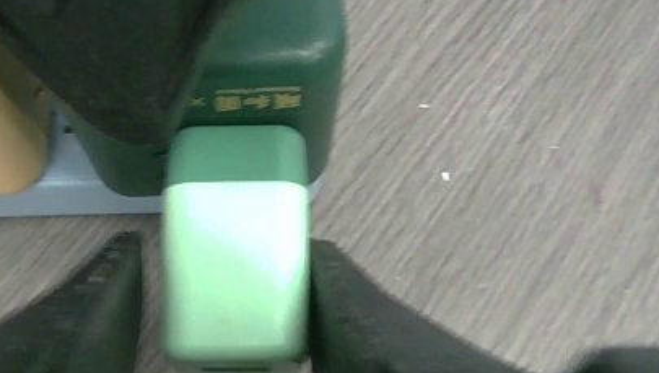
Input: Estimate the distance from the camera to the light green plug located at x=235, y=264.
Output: 12.2 centimetres
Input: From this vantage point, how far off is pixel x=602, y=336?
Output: 19.7 centimetres
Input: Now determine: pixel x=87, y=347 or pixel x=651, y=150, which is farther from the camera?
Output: Pixel x=651, y=150
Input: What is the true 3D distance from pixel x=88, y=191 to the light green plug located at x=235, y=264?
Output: 7.1 centimetres
